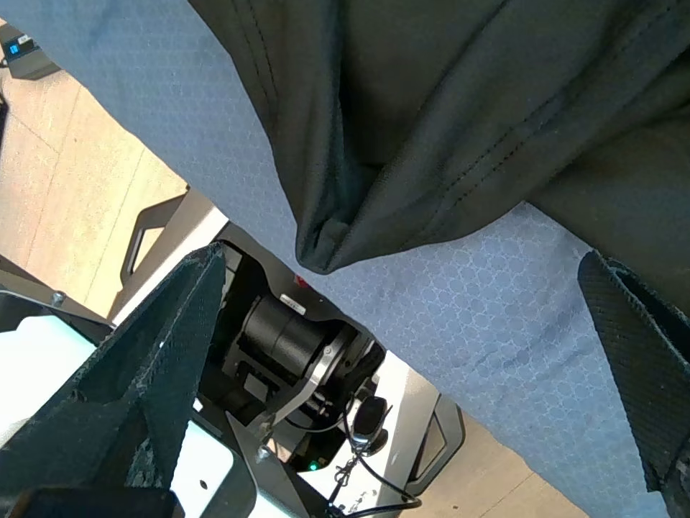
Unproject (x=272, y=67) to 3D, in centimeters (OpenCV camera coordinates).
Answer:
(-2.9, -7.6, 18.5)

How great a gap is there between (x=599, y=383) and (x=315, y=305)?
0.475m

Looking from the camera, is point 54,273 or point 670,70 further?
point 54,273

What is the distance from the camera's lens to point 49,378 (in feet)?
1.095

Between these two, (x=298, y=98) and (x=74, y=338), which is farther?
(x=74, y=338)

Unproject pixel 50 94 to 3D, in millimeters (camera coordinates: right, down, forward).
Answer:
(-692, -387, 1120)

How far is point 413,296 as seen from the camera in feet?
0.733

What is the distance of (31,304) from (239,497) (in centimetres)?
22.6

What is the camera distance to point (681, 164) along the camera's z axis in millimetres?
143

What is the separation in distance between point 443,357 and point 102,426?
0.618 ft

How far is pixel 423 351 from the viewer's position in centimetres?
23.9

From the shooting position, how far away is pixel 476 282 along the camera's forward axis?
20.4 centimetres

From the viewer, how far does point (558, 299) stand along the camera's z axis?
0.631 feet

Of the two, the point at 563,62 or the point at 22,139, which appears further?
the point at 22,139

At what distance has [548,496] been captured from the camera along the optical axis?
85.3 cm

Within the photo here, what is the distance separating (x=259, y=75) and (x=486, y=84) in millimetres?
93

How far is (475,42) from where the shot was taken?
14.6cm

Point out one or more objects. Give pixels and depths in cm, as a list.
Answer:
- garment [481,108]: 15.3 cm
